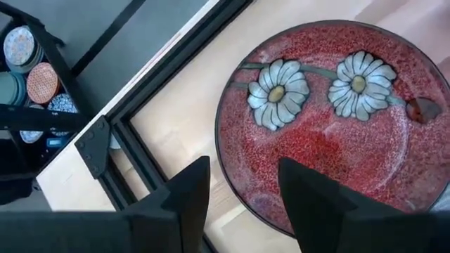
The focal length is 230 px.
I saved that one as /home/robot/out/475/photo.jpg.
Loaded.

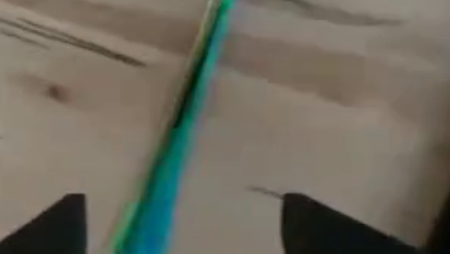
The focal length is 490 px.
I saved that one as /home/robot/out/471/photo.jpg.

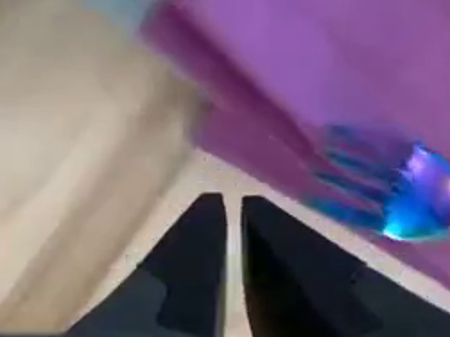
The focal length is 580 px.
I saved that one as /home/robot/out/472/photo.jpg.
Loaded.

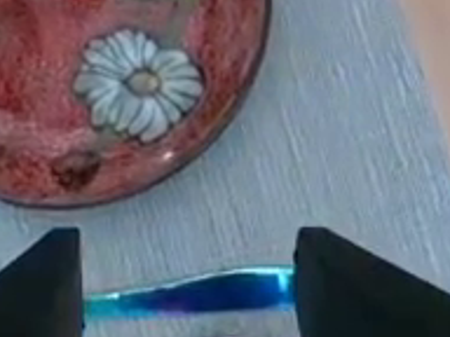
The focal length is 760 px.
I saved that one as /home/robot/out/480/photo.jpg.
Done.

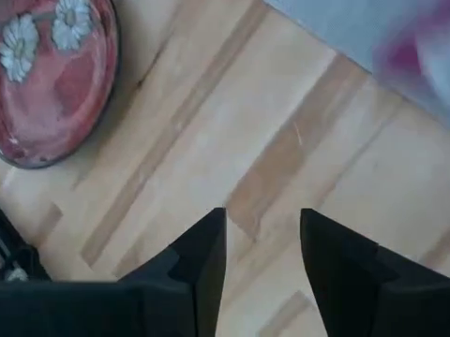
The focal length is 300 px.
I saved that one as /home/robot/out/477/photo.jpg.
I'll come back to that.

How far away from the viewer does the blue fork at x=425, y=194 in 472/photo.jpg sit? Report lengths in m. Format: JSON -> {"answer_m": 0.160}
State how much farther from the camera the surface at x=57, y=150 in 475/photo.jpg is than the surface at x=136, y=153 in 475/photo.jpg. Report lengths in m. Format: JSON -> {"answer_m": 1.045}
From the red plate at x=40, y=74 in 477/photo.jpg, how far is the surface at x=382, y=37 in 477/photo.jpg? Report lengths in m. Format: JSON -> {"answer_m": 0.340}
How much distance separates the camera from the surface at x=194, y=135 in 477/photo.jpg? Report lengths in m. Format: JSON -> {"answer_m": 0.272}
